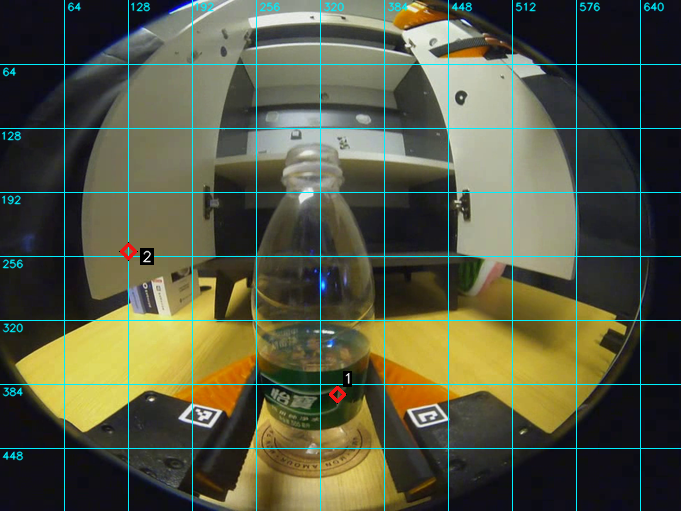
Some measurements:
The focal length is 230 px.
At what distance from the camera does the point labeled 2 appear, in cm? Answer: The point labeled 2 is at a depth of 14 cm.
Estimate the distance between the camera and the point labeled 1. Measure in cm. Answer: The camera is separated from the point labeled 1 by 9 cm.
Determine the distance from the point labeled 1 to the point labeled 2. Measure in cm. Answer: The straight-line distance between the point labeled 1 and the point labeled 2 is 22 cm.
